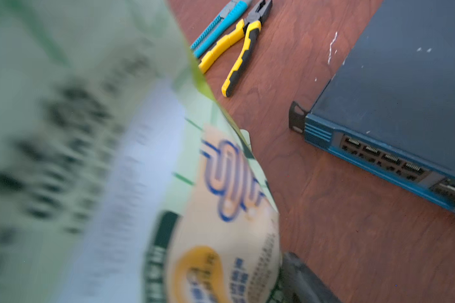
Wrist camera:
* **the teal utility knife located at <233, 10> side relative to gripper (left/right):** Right.
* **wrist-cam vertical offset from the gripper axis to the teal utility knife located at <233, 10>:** Up by 11.4 cm.
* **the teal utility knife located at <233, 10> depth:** 36.3 cm.
